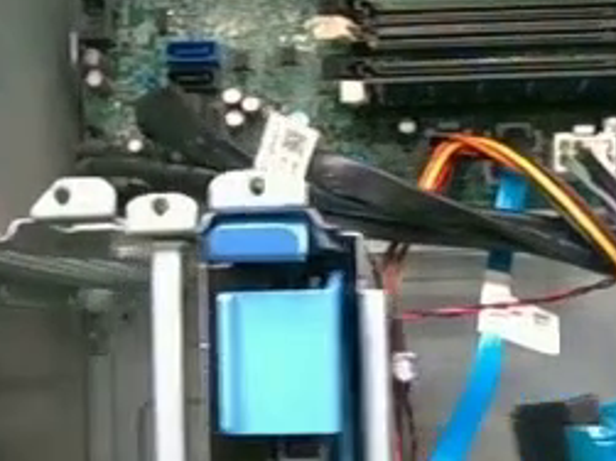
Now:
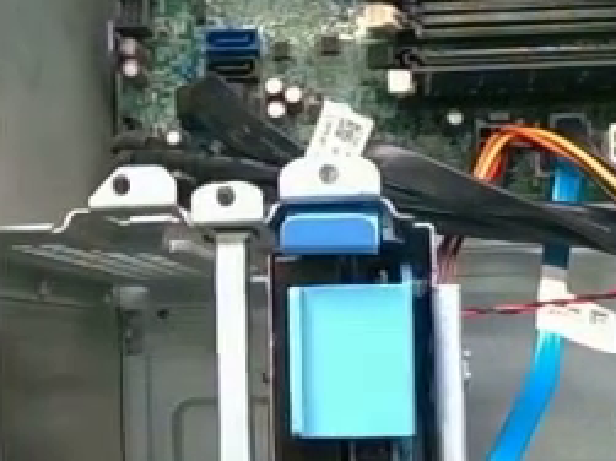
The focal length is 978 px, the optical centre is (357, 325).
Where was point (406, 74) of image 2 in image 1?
[358, 85]
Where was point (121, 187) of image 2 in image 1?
[62, 198]
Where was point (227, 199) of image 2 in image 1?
[161, 209]
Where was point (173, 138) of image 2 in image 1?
[134, 146]
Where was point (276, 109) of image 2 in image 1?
[234, 118]
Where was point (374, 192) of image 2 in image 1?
[299, 203]
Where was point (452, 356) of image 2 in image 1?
[378, 358]
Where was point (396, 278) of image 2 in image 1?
[323, 284]
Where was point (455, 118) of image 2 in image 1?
[407, 127]
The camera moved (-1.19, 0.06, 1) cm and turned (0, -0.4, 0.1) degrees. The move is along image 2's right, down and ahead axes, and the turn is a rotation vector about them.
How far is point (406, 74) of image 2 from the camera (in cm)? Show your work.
Match in image 1: (358, 85)
Lens distortion: small
Corrected for the turn = (358, 85) rotated by (0, 0.4, -0.1) degrees = (364, 85)
Parallax in x = 364 - 406 = -42 px
Pixels from centre = 364 - 357 = 7 px
Depth = (focal length * move right - pixels from centre * move ahead) / parallax = (978 * (-1.19) - 7 * 1) / (-42) = (-1163.82 - 7) / (-42) = -1170.82 / (-42) = 27.9 cm
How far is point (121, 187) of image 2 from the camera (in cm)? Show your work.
Match in image 1: (62, 198)
Lens distortion: small
Corrected for the turn = (62, 198) rotated by (0, 0.4, -0.1) degrees = (69, 199)
Parallax in x = 69 - 121 = -52 px
Pixels from centre = 69 - 357 = -288 px
Depth = (focal length * move right - pixels from centre * move ahead) / parallax = (978 * (-1.19) - (-288) * 1) / (-52) = (-1163.82 - (-288)) / (-52) = -875.82 / (-52) = 16.8 cm
